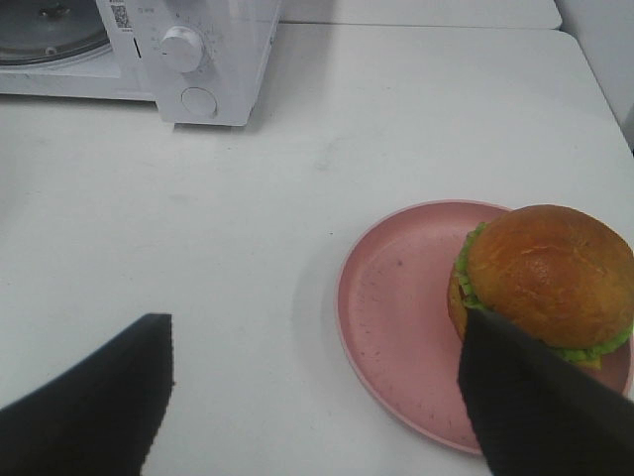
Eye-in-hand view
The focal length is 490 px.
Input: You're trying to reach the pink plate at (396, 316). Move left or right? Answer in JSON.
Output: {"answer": "right"}
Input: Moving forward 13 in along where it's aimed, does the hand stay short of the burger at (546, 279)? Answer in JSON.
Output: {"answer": false}
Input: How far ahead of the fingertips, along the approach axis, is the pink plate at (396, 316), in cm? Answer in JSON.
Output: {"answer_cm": 23.6}
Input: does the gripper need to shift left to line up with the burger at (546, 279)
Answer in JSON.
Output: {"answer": false}
